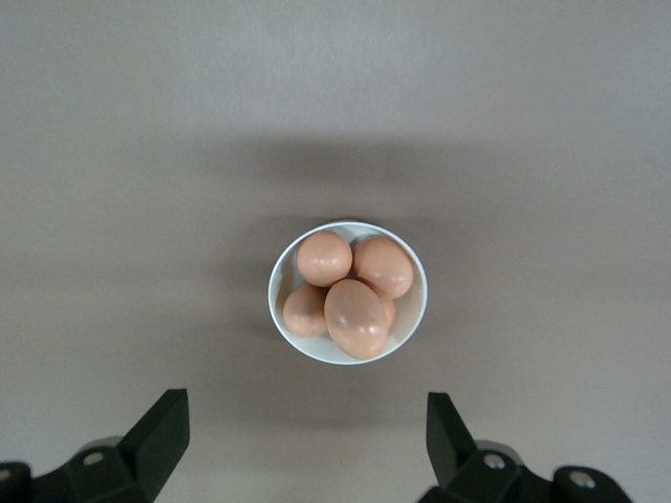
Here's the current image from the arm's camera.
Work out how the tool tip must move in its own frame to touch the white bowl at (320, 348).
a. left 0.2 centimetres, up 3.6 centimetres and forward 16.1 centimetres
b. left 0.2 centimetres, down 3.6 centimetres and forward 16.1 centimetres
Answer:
b.
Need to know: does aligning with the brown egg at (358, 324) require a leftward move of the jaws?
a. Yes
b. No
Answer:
b.
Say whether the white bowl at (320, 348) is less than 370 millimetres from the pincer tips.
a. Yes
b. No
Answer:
a.
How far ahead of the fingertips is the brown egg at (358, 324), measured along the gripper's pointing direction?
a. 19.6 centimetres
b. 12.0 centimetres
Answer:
b.
